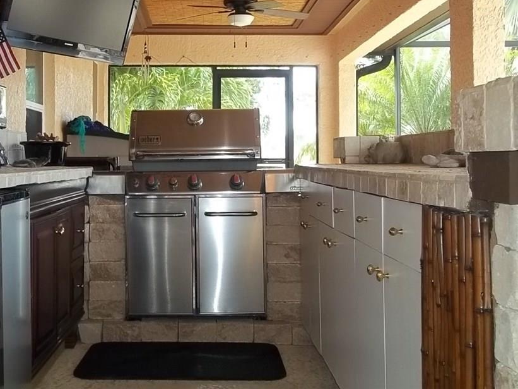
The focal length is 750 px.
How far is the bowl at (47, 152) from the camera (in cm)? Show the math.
Endpoints: (20, 143), (68, 145)
Actual size ≈ 23.5 cm
Apparent size = √((68 − 20)² + (145 − 143)²) = 48 px
Distance = focal length × actual size ÷ apparent size = 750 × 23.5 ÷ 48 = 367.2 cm
